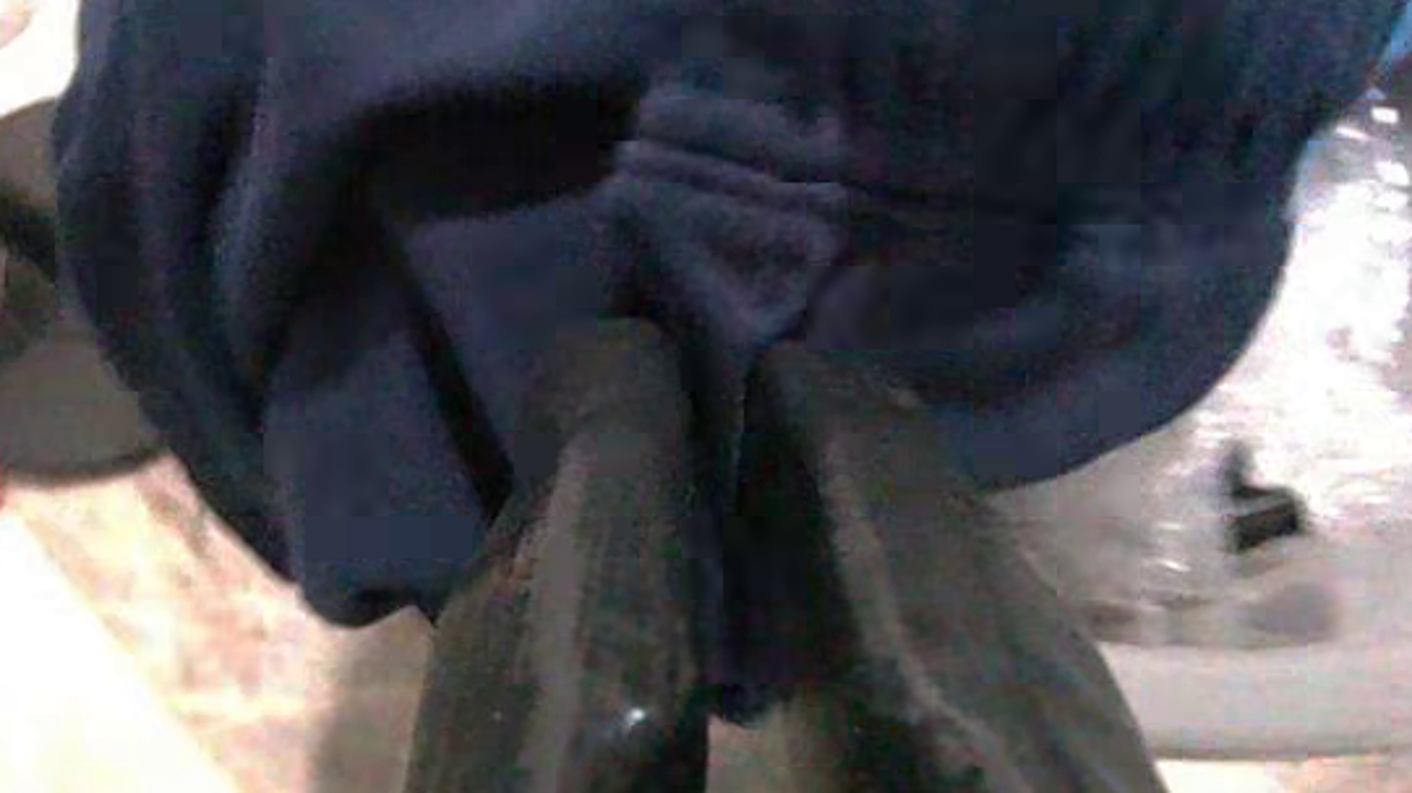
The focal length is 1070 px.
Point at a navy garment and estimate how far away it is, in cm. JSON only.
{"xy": [909, 27], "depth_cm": 8.7}
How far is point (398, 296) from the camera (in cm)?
11.7
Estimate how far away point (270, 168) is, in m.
0.113
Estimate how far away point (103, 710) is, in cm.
67.7
